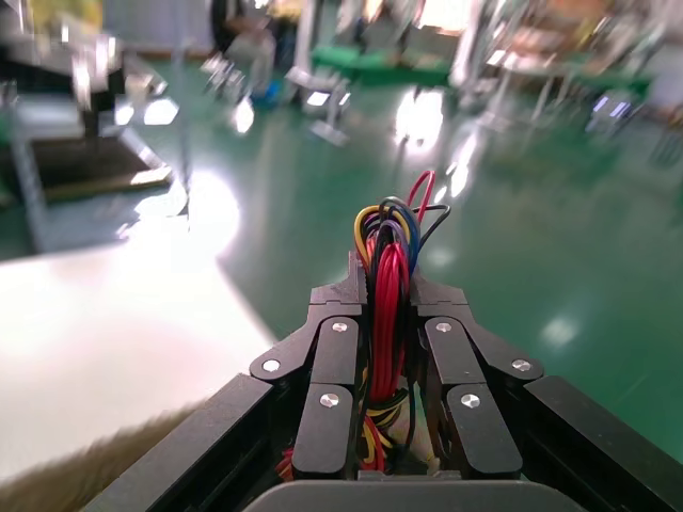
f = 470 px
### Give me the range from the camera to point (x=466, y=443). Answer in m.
0.078 metres.

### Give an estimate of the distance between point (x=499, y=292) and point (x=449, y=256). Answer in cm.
33.9 centimetres.

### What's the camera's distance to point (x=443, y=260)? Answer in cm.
237.4 centimetres.

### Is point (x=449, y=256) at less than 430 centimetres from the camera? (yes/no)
Yes.

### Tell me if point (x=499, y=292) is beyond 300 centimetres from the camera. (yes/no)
No.

